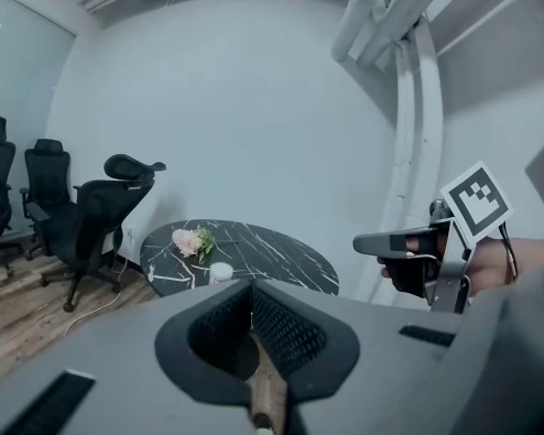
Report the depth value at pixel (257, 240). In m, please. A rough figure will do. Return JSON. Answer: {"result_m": 0.87}
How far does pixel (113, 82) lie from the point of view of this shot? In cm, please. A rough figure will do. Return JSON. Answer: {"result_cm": 87}
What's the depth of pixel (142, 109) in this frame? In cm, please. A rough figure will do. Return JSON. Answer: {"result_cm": 96}
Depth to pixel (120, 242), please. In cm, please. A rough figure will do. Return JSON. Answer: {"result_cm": 96}
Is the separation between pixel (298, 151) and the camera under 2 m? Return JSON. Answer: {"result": true}
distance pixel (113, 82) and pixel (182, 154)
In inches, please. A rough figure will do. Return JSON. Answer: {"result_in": 49}
